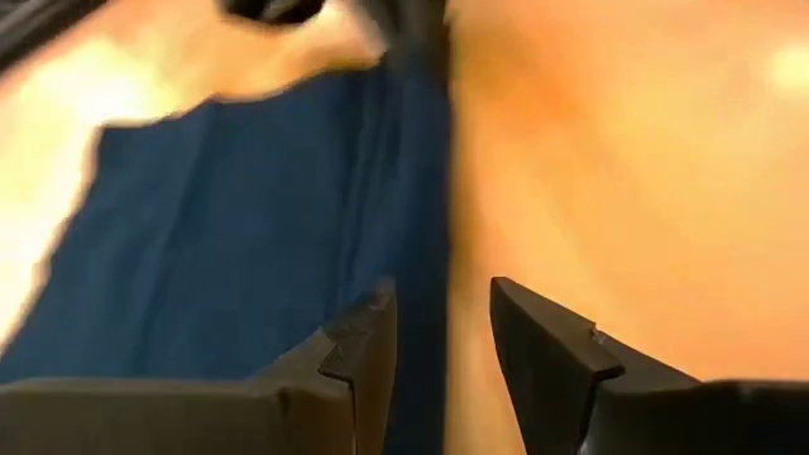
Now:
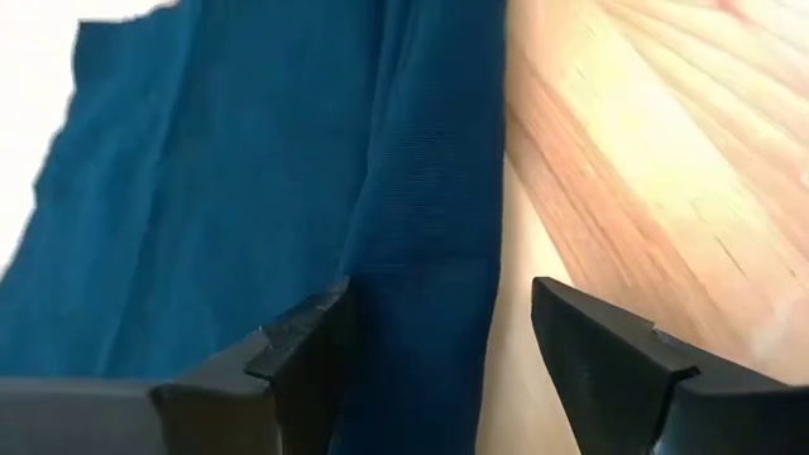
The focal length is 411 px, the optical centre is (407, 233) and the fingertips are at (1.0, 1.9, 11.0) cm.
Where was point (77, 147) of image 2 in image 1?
[91, 228]
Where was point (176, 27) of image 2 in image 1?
[188, 133]
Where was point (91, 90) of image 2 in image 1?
[109, 181]
